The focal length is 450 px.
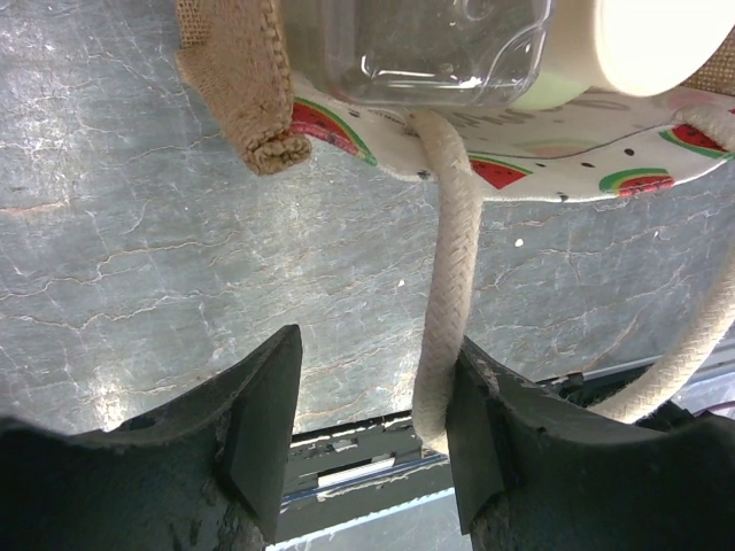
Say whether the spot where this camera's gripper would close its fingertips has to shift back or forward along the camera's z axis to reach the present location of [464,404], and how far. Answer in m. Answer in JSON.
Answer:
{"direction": "back", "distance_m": 0.043}

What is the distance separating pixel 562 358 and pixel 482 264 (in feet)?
0.55

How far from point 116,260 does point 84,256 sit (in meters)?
0.01

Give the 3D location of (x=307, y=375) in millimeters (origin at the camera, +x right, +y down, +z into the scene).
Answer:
(-47, 71, 313)

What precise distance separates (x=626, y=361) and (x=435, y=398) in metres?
0.45

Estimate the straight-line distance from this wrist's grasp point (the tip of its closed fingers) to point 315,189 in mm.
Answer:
126

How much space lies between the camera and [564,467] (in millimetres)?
52

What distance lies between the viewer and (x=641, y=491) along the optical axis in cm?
4.3

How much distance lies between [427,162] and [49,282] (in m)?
0.21

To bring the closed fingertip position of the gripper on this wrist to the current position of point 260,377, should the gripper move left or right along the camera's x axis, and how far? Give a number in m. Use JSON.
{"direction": "left", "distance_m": 0.023}

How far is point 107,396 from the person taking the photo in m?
0.26

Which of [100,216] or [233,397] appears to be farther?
[100,216]

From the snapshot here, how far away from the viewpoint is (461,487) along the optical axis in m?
0.11

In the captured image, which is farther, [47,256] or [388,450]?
[388,450]

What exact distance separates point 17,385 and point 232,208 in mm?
148

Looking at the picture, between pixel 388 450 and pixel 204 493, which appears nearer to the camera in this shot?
pixel 204 493

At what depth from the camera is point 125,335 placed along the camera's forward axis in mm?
247

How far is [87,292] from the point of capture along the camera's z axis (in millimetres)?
228

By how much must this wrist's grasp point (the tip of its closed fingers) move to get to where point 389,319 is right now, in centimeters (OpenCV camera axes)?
(1.3, 1.3, 17.0)

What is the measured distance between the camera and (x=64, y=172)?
0.20m

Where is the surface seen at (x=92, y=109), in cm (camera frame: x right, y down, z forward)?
(-12.3, -7.2, 19.3)

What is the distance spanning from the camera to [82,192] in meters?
0.21

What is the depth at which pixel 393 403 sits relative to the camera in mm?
363

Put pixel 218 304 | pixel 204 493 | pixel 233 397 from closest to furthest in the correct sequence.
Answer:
pixel 204 493
pixel 233 397
pixel 218 304

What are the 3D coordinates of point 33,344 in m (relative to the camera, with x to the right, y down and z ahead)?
(-0.177, 0.036, 0.229)

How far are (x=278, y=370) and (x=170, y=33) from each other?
16.4cm

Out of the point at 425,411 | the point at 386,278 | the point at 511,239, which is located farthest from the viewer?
the point at 511,239
